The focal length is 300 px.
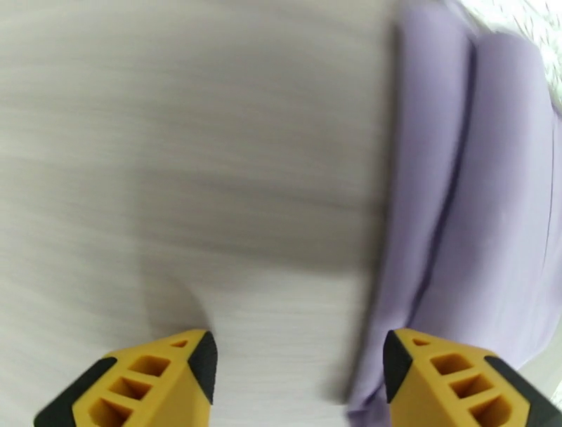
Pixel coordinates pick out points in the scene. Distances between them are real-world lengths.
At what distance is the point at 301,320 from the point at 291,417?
0.06 metres

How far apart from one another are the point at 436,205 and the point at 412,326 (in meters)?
0.05

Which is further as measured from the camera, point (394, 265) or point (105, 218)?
point (394, 265)

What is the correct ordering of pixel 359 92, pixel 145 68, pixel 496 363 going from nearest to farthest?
pixel 496 363
pixel 145 68
pixel 359 92

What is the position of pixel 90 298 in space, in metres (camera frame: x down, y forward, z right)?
(0.032, 0.080, -0.070)

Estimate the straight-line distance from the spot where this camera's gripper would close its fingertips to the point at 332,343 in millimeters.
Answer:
24

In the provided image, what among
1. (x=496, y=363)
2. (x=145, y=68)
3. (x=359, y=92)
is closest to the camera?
(x=496, y=363)

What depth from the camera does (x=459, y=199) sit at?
9.5 centimetres

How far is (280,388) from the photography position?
0.344 feet

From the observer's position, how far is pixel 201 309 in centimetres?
9.2

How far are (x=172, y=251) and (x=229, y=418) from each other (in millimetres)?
79

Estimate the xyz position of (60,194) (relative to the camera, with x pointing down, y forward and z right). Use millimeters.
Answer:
(-5, 74, -77)

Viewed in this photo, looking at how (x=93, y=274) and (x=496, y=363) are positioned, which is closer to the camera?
(x=496, y=363)

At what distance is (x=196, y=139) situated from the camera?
0.09 m

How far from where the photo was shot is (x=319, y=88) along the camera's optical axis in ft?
0.32

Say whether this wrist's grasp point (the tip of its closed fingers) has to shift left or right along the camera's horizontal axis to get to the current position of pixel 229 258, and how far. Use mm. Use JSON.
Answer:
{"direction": "left", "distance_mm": 22}

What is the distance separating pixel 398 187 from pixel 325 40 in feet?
0.20

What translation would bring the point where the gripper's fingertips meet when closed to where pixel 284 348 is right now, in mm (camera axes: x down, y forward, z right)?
(5, 13, -5)

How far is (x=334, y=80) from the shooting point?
9.7 cm

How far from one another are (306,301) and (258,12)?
105mm

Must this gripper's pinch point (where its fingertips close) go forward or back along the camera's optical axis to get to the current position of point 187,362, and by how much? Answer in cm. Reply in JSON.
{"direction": "back", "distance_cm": 2.3}

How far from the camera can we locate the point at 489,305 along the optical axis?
9.1 cm

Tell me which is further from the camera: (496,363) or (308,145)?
(308,145)

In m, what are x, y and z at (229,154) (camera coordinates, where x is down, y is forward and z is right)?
(-0.017, 0.090, -0.019)

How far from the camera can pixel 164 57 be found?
0.08 m

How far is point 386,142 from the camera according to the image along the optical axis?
4.16 inches

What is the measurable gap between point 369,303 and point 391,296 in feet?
0.04
